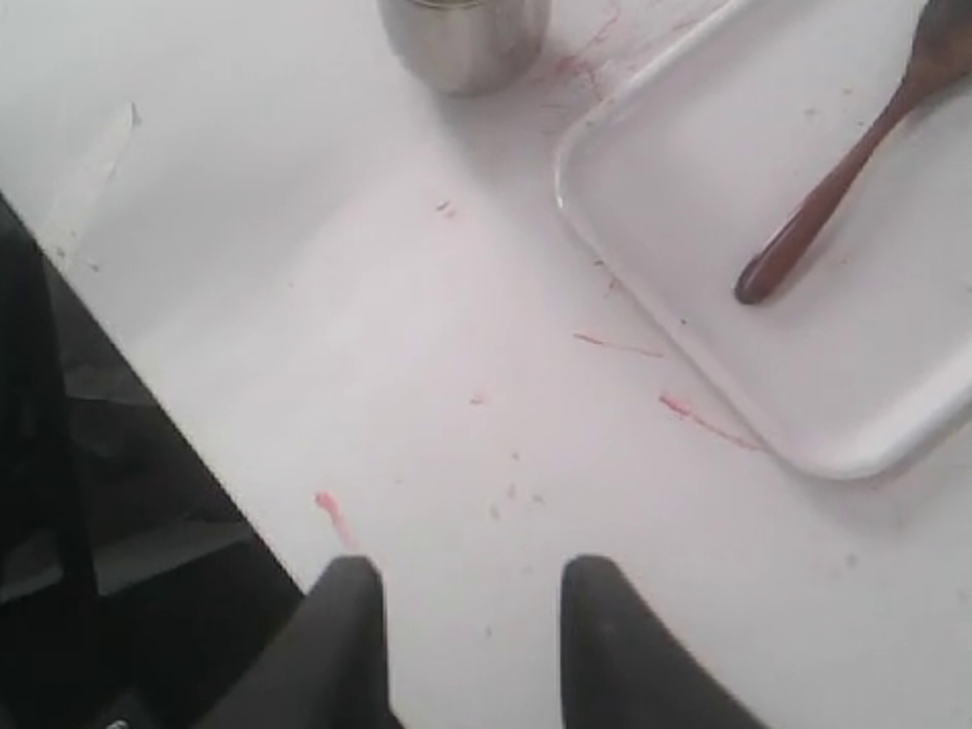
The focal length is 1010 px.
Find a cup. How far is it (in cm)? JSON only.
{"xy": [464, 19], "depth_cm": 38.5}
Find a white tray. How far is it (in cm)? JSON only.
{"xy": [952, 258], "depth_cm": 40.3}
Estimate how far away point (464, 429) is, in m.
0.41
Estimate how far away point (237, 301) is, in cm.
44.1
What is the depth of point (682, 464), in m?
0.40
